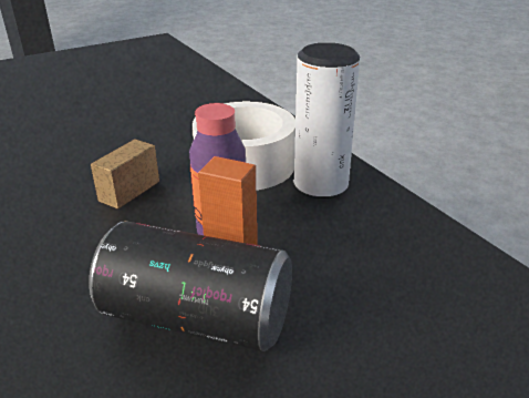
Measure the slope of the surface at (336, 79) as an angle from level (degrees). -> Around 90°.
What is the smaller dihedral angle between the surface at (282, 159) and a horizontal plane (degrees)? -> Around 90°.
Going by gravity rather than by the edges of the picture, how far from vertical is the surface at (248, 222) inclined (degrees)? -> Around 0°.
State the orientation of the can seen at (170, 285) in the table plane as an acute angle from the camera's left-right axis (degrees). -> Around 17°.
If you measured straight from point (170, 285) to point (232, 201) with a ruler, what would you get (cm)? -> Around 7.7 centimetres.
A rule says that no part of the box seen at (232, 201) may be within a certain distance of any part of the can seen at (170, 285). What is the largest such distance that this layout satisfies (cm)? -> Around 1.4 centimetres.
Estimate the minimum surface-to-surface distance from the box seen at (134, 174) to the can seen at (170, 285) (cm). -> Around 9.8 centimetres.
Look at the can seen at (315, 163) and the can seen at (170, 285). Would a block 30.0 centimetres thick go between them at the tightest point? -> Nope.
